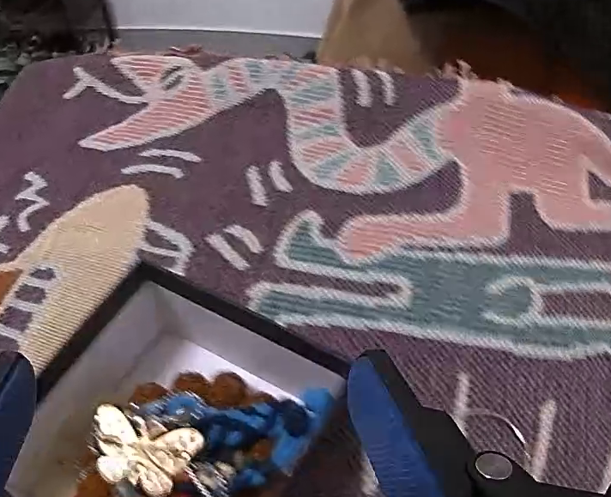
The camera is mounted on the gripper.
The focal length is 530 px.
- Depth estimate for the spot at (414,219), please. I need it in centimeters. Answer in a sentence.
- The spot at (414,219) appears at a camera distance of 31.2 cm.
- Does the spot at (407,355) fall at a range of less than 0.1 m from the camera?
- No
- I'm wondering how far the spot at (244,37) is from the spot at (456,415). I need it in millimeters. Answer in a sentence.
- The segment joining the spot at (456,415) and the spot at (244,37) has a length of 1707 mm.
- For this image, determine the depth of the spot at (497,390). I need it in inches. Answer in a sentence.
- The distance between the lens and the spot at (497,390) is 9.6 in.
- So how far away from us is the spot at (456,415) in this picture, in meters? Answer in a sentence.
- The camera is separated from the spot at (456,415) by 0.237 m.
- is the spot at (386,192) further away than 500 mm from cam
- No
